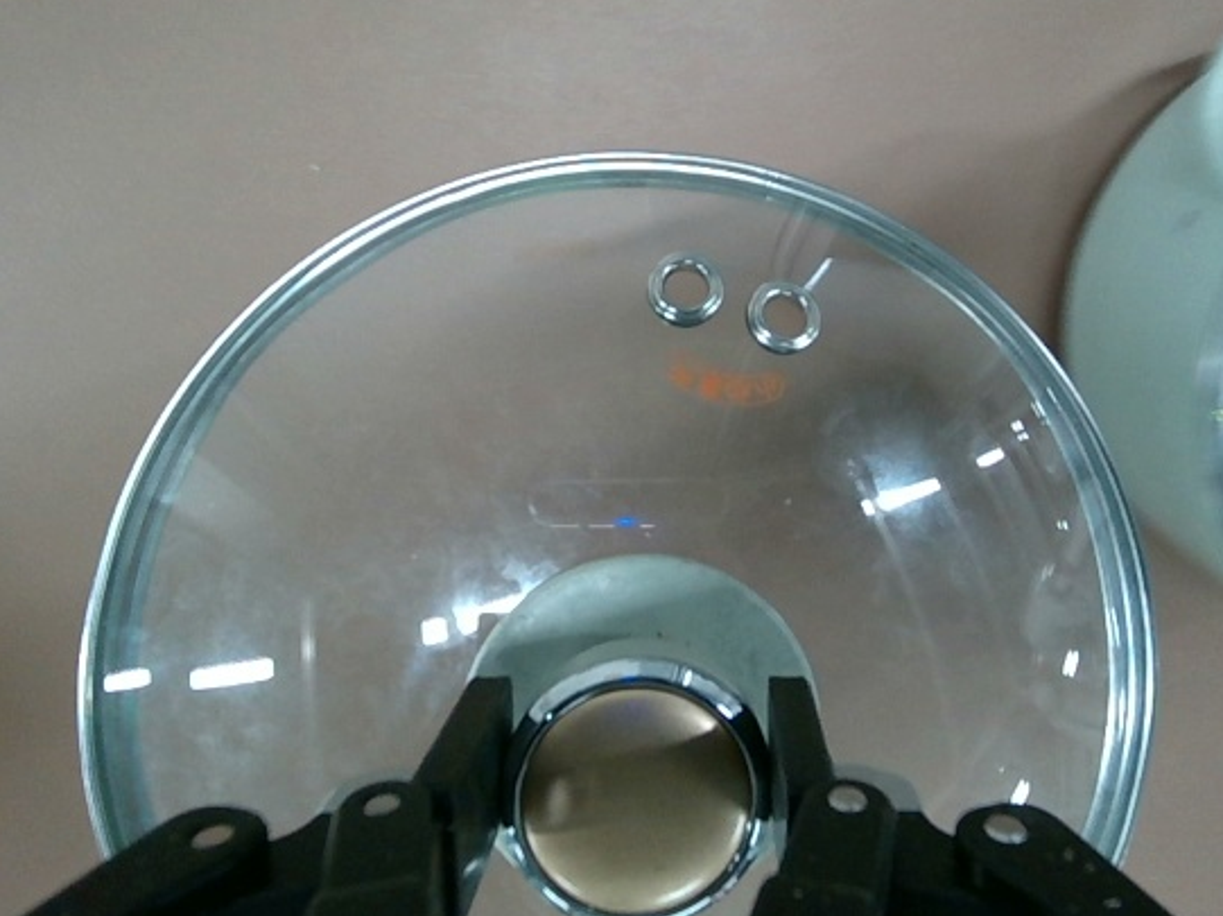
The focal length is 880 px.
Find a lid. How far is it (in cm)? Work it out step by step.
Location: (437, 428)
Endpoints: (121, 500), (1123, 505)
Apparent span = sqrt((1123 - 121)^2 + (505 - 500)^2) = 1002 px
Actual span: about 21.9 cm
Distance = focal length * actual span / apparent span = 880 * 21.9 / 1002 = 19.2 cm
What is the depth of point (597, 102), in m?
0.380
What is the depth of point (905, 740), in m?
0.215
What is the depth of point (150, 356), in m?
0.415
